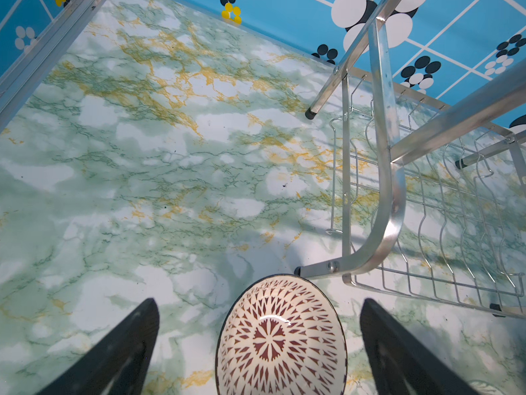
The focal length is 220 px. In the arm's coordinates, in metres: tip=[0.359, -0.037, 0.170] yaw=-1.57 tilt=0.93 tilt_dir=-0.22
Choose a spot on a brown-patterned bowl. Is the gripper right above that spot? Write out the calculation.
Brown-patterned bowl: at (281, 351)
Spot straight below the gripper: (212, 300)
Error right in the image: about 0.069 m
Error up in the image: about -0.043 m
Image right, in the arm's axes = (cos(yaw), sin(yaw)) = (cos(-1.57), sin(-1.57)) = (0.001, -1.000)
Image up, in the arm's axes = (-sin(yaw), cos(yaw)) = (1.000, 0.001)
Move = error right * image right + error up * image up = 0.069 * (0.001, -1.000) + (-0.043) * (1.000, 0.001) = (-0.043, -0.069) m
Goal = tip + move = (0.359, -0.037) + (-0.043, -0.069) = (0.316, -0.106) m
Length of the move = sqrt((-0.043)^2 + (-0.069)^2) = 0.081 m
Lined up (within 0.02 m)? 0.081 >= 0.02, so no
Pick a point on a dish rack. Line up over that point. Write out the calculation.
Dish rack: at (446, 267)
Spot straight below the gripper: (212, 300)
Error right in the image: about 0.341 m
Error up in the image: about 0.038 m
Image right, in the arm's axes = (cos(yaw), sin(yaw)) = (cos(-1.57), sin(-1.57)) = (0.001, -1.000)
Image up, in the arm's axes = (-sin(yaw), cos(yaw)) = (1.000, 0.001)
Move = error right * image right + error up * image up = 0.341 * (0.001, -1.000) + 0.038 * (1.000, 0.001) = (0.038, -0.341) m
Goal = tip + move = (0.359, -0.037) + (0.038, -0.341) = (0.397, -0.378) m
Length of the move = sqrt(0.038^2 + (-0.341)^2) = 0.343 m
Lined up before the move (within 0.02 m)? 0.343 >= 0.02, so no
